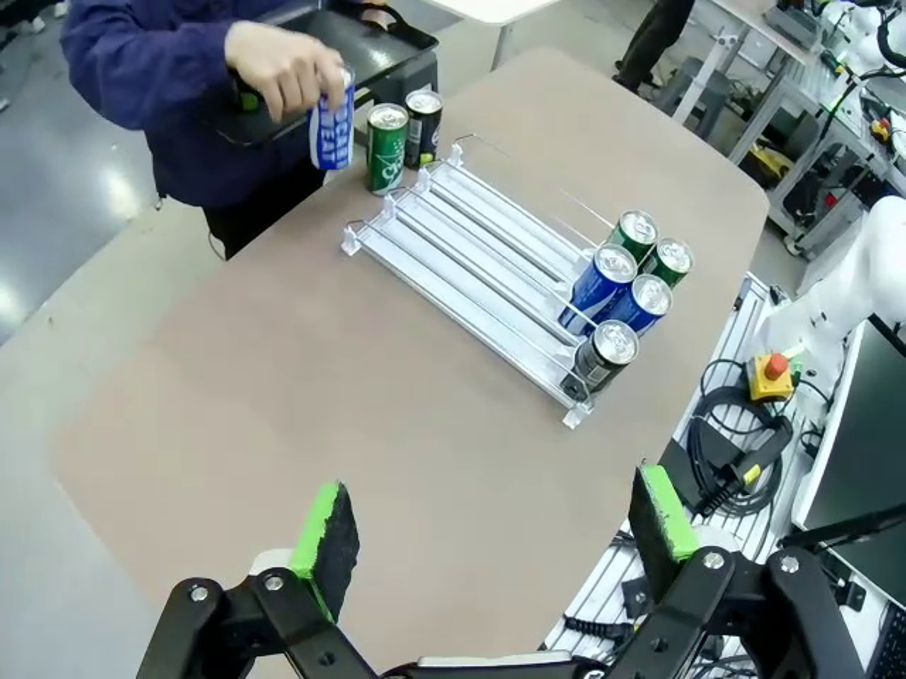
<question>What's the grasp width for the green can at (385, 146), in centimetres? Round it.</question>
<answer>Approx. 5 cm</answer>
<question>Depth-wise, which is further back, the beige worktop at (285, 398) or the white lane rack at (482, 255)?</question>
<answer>The white lane rack</answer>
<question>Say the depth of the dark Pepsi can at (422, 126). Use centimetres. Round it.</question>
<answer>Approx. 66 cm</answer>
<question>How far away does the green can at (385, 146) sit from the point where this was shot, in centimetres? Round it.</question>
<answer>Approx. 62 cm</answer>
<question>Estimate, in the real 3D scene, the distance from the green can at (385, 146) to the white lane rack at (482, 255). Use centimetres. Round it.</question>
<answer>Approx. 19 cm</answer>
